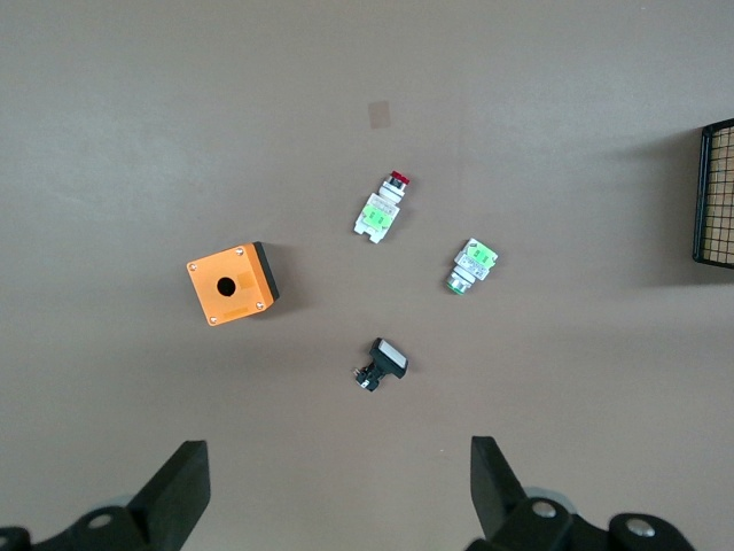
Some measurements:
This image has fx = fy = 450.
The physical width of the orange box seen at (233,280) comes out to 89 millimeters.
